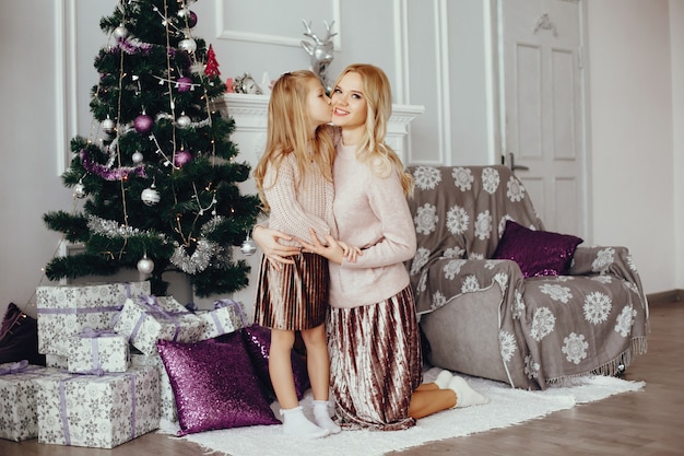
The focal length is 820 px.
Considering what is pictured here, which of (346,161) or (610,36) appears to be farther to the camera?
(610,36)

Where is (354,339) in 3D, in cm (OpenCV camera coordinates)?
(4, 36, 265)

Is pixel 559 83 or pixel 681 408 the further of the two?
pixel 559 83

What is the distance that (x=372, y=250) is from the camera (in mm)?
2541

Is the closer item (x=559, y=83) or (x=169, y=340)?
(x=169, y=340)

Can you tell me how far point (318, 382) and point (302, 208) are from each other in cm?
57

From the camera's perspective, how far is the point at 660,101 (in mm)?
6309

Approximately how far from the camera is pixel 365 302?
104 inches

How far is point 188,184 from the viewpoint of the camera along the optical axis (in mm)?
3141

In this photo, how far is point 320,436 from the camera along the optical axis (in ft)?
8.31

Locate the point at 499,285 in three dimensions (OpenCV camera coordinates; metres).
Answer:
(0.62, 0.23, 3.22)

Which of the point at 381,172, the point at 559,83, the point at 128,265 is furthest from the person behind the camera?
the point at 559,83

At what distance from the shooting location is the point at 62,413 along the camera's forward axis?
2.61m

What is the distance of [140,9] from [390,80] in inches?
69.5

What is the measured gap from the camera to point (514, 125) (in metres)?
5.25

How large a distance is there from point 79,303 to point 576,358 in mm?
1906

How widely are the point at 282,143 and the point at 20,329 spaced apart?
1323 mm

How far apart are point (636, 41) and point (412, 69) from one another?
233 centimetres

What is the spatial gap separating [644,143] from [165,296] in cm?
435

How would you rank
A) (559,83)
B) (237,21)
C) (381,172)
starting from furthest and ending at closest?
1. (559,83)
2. (237,21)
3. (381,172)

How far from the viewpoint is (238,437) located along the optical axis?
259 centimetres

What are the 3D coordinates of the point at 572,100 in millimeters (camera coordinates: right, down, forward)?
(1566, -870, 5598)

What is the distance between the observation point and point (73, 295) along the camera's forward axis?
2.84 m
